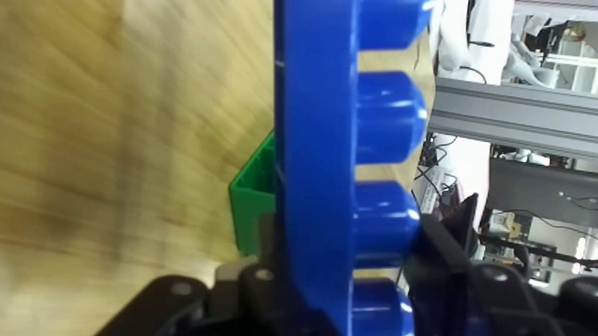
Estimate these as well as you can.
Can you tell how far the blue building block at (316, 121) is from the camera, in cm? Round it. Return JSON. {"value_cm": 14}
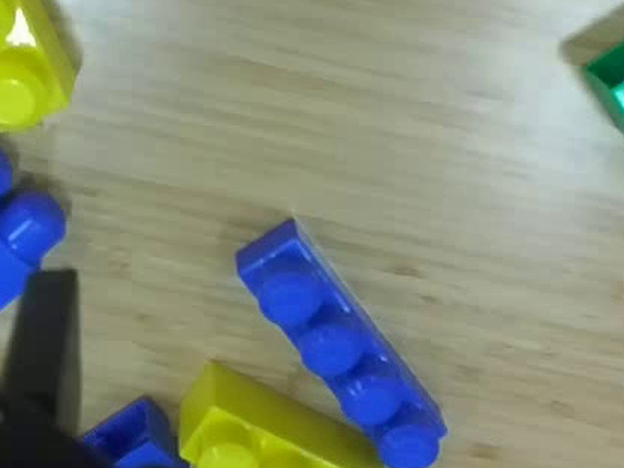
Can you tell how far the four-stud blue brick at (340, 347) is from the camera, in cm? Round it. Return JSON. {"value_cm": 47}
